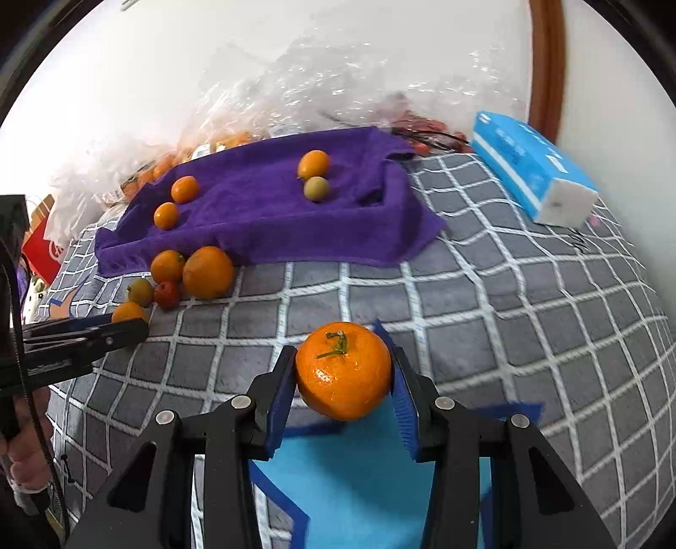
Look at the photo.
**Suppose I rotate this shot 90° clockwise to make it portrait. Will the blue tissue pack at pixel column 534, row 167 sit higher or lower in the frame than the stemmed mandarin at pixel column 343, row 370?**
lower

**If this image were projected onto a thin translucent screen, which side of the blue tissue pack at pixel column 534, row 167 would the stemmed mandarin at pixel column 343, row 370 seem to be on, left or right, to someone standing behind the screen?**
right

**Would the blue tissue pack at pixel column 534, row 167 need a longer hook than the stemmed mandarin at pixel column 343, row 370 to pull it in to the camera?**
yes

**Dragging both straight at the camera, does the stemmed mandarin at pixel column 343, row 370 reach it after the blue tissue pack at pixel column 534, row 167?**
no

